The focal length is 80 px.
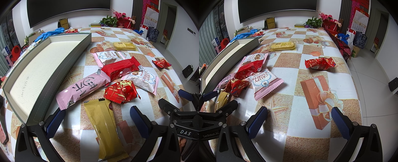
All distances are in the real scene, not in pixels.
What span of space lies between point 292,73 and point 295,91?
0.137 feet

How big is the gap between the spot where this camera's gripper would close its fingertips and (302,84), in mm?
39

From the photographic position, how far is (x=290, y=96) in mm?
127

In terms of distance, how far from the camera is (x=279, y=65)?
172mm

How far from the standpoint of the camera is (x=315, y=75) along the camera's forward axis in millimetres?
156

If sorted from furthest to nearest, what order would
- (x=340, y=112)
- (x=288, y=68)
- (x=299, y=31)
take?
(x=299, y=31) → (x=288, y=68) → (x=340, y=112)

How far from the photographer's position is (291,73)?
6.16 inches

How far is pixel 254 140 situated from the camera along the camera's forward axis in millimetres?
79

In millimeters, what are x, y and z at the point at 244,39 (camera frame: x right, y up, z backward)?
(-262, 217, -249)

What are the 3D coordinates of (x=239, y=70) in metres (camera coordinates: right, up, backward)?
(-0.139, 0.035, -0.134)

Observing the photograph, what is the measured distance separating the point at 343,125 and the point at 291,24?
1.742 meters

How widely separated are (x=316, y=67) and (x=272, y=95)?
101 mm

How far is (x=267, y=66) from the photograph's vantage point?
17.2cm

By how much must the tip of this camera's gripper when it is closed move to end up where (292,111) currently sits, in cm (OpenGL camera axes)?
(-1.1, -0.3, 1.7)

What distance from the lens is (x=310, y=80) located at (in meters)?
0.148

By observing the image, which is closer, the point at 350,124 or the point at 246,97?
the point at 350,124

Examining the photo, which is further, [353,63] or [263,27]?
[263,27]

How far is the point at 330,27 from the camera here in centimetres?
101.0

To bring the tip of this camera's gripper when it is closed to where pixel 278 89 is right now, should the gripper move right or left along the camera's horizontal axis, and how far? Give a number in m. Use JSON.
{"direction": "left", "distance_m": 0.038}

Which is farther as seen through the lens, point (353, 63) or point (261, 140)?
point (353, 63)

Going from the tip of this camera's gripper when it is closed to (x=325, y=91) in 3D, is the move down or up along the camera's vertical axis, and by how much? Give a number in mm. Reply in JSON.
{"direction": "up", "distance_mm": 26}

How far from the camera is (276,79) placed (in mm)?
126

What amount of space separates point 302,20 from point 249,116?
66.03 inches

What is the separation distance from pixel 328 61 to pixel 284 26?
1672 mm

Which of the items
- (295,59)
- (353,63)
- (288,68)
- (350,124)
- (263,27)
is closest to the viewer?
(350,124)

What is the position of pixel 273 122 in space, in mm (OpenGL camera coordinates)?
(-39, -55, -100)

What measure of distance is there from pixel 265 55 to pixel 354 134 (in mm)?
237
